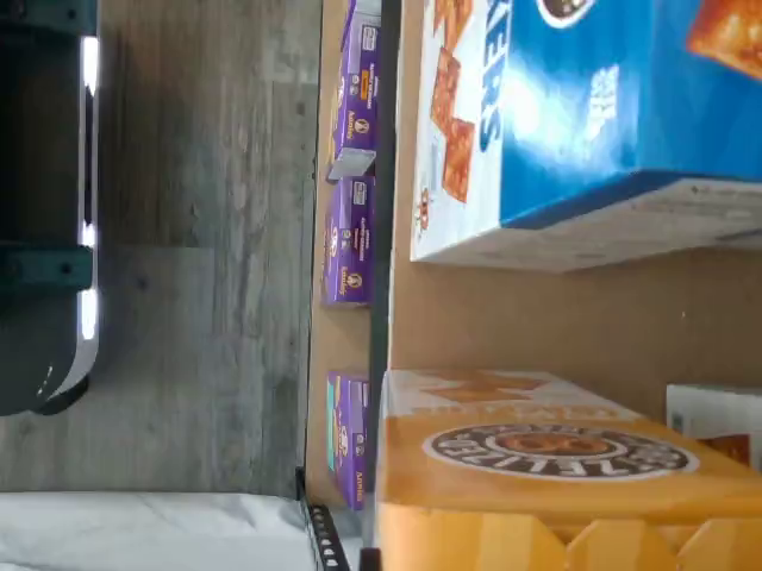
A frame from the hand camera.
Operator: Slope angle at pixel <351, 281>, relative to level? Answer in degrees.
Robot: 1 degree
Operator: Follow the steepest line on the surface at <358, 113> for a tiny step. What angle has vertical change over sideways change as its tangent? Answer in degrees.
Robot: 2 degrees
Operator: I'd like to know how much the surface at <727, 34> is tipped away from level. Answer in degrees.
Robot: 14 degrees
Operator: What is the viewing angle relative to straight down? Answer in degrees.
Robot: 9 degrees
